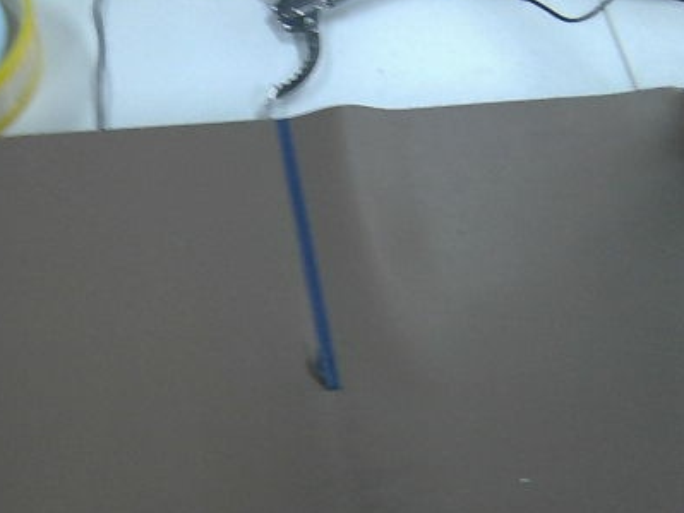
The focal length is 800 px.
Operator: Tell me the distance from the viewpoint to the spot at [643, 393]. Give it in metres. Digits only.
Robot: 0.577
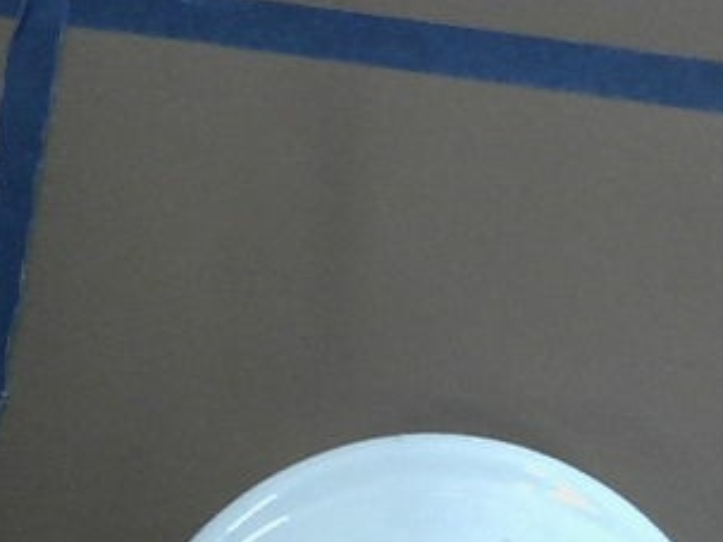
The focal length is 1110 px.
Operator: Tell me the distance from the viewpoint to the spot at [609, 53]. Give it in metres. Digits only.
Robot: 0.206
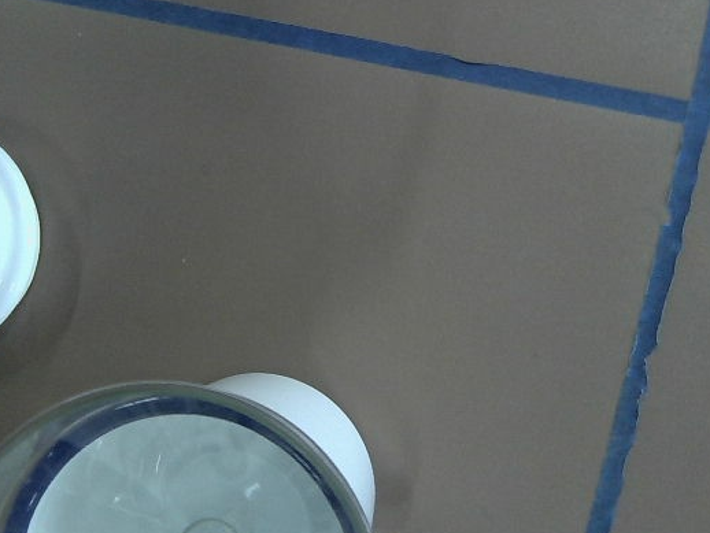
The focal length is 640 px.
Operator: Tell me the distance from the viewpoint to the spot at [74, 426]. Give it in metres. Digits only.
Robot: 0.195
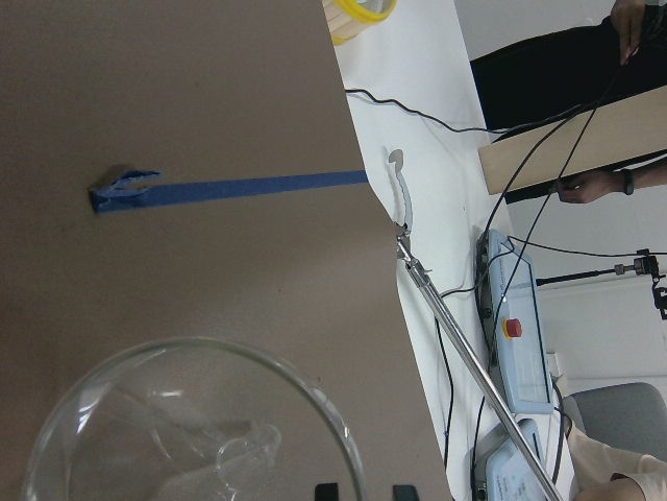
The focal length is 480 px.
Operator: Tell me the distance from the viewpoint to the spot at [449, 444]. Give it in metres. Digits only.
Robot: 0.617
